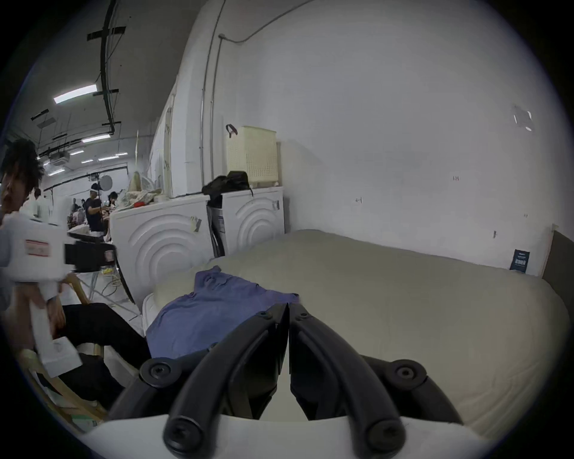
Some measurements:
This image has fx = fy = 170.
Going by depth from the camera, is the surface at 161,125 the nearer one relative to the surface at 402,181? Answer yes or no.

No.

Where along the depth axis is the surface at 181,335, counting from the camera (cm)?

35.3

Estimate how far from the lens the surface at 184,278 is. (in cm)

64.5

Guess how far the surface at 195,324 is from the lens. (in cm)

39.9

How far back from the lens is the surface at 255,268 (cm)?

74.5

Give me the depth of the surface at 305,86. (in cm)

107.8

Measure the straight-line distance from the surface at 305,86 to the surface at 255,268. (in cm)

143.6

